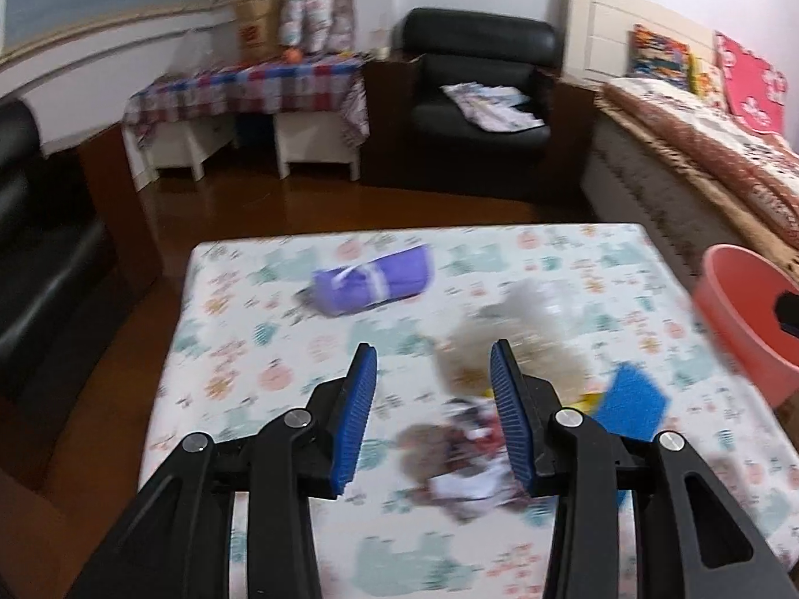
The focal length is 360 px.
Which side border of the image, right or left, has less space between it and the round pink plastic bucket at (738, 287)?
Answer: right
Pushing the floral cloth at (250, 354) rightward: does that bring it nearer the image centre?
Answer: yes
